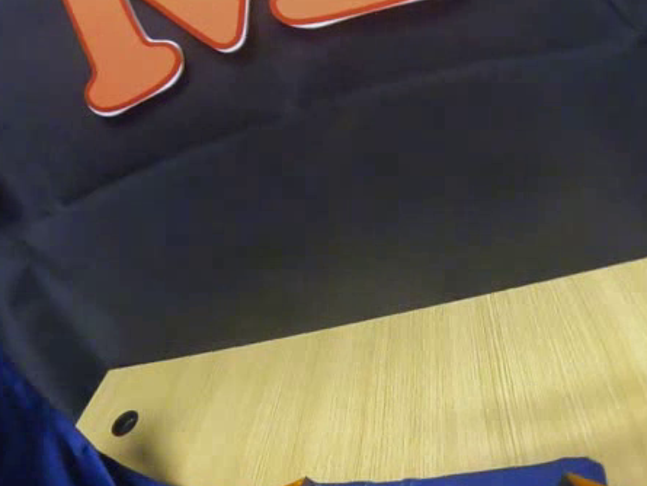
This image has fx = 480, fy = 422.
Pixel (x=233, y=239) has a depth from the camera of 521 millimetres.
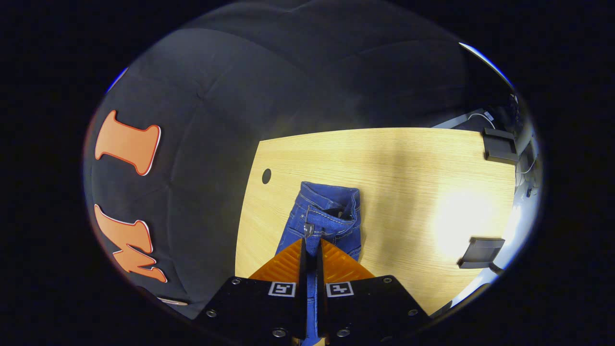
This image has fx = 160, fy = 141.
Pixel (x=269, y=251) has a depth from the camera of 417 millimetres.
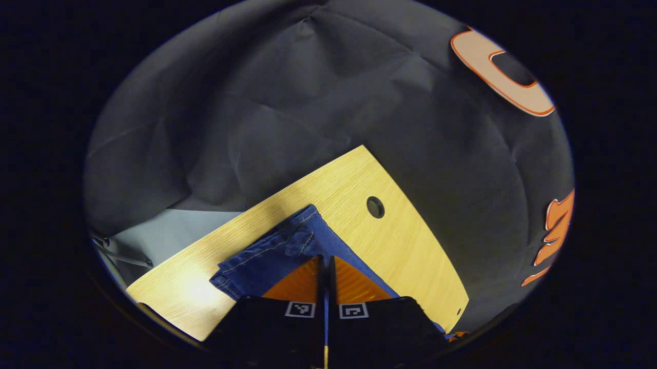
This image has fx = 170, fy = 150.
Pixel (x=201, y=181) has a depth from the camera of 621 millimetres.
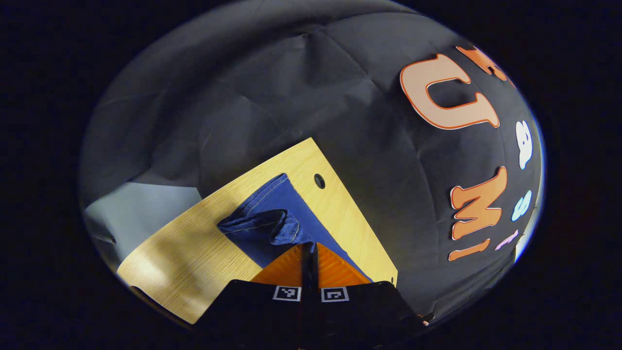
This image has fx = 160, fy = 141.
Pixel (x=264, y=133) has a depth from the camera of 626 millimetres.
